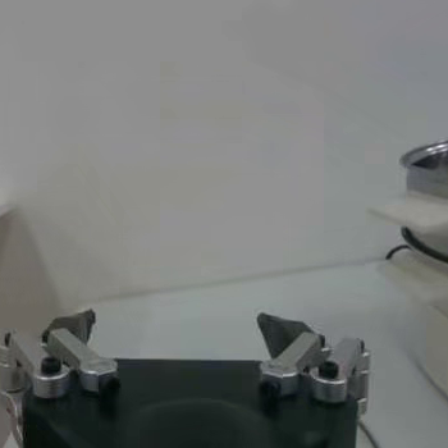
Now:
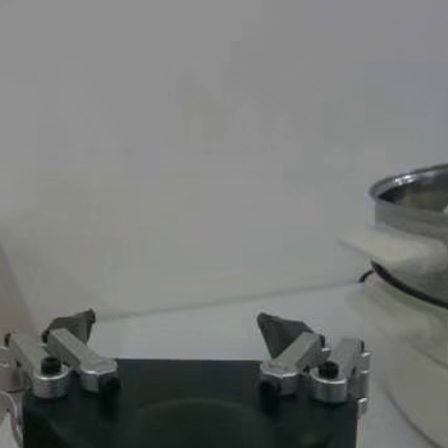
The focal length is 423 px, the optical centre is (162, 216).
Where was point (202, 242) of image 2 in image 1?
[226, 219]
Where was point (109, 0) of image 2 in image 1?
out of view
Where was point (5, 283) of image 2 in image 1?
[31, 261]
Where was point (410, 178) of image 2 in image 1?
[444, 147]
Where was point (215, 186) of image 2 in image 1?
[239, 161]
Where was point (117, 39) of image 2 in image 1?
[138, 13]
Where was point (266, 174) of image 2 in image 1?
[291, 149]
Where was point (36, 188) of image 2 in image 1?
[60, 167]
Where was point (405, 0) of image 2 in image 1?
out of view
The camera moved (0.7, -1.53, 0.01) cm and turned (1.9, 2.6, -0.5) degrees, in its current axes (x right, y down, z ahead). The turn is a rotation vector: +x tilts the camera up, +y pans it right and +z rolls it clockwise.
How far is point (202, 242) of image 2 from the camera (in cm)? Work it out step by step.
Same point in image 1: (226, 219)
Lens distortion: small
Without the rotation = (226, 219) rotated by (-1.9, -2.6, 0.5) degrees = (206, 233)
Parallax in y = 233 - 242 = -9 px, too small to triangulate
Estimated depth: about 71.1 cm
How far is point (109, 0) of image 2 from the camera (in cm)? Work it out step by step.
Same point in image 1: out of view, so can't triangulate
Estimated depth: about 62.2 cm
